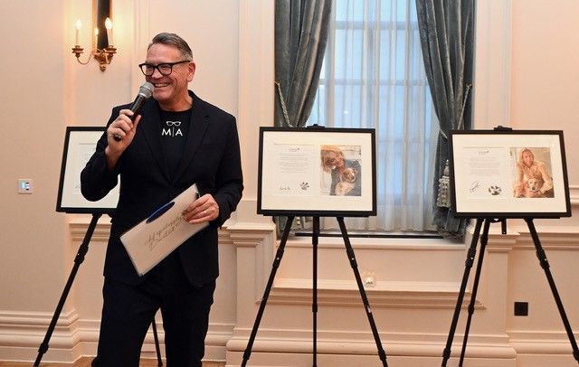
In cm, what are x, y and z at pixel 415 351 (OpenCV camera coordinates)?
(81, 107, 397)

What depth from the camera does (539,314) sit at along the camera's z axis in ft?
13.2

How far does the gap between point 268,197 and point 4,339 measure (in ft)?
6.99

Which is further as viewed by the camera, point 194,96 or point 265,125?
point 265,125

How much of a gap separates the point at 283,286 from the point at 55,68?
2.03 meters

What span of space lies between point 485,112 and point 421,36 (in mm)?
646

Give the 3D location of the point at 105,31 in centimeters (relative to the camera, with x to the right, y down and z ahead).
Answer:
(-120, -99, 406)

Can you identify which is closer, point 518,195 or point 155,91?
point 155,91

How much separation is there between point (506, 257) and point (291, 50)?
75.8 inches

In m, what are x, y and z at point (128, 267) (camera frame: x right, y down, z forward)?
(-0.61, 0.32, 2.35)

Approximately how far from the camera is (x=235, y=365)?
401cm

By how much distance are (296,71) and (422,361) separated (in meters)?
2.04

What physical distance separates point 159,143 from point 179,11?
1.95 metres

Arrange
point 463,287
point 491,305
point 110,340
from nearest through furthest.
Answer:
point 110,340
point 463,287
point 491,305

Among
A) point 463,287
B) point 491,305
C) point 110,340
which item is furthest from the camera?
point 491,305

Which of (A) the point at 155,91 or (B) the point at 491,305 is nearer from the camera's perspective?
(A) the point at 155,91

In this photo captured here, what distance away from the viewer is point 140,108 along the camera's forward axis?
222 cm

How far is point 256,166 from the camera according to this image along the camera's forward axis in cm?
399

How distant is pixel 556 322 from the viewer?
4004 mm

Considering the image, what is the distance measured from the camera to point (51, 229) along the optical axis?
4.07 meters

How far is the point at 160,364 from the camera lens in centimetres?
380

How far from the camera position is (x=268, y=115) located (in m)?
4.03

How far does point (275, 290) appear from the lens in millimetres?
3990
